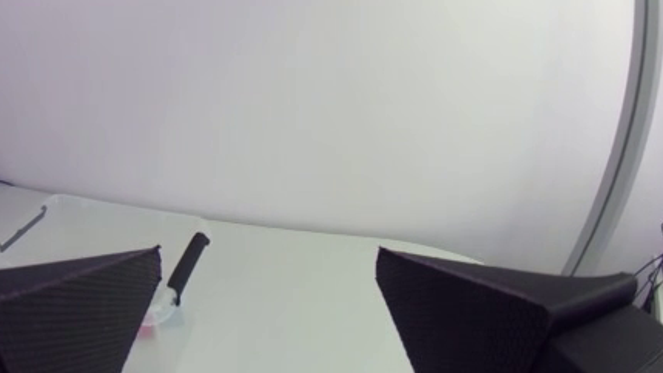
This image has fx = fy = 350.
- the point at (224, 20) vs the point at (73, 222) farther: The point at (224, 20)
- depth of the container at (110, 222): 674 mm
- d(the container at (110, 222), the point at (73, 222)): 188 mm
